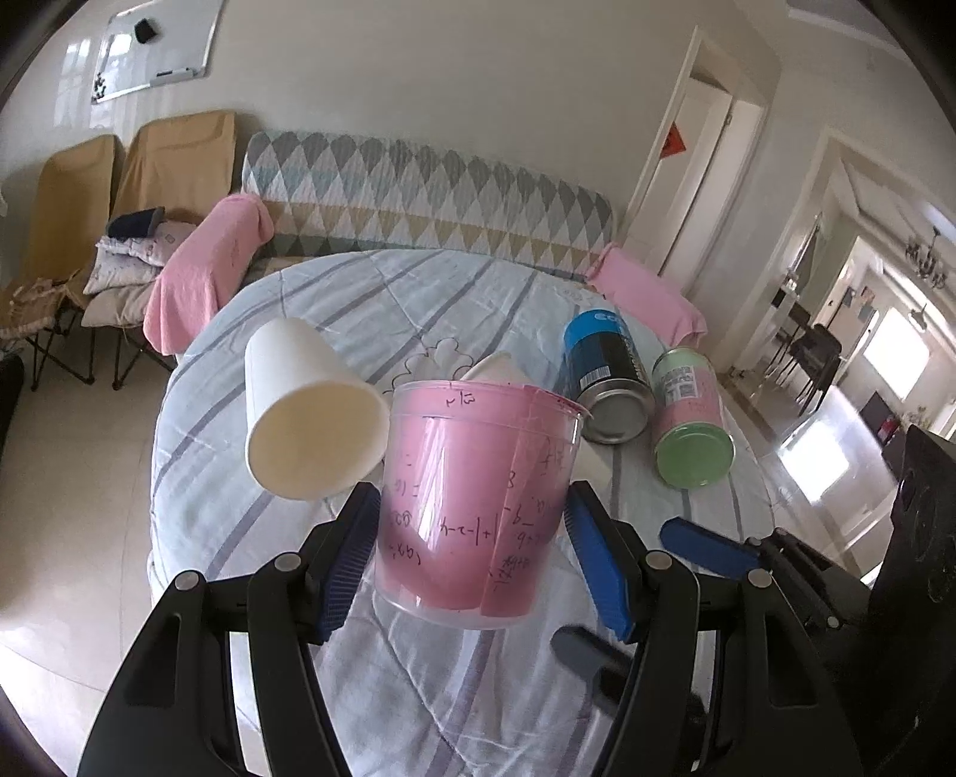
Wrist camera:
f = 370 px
[request] 0.022 m of clearance, enough for the pink cup?
[reply] no
[request] Depth of the pink cup from the viewer?
[reply] approximately 0.090 m
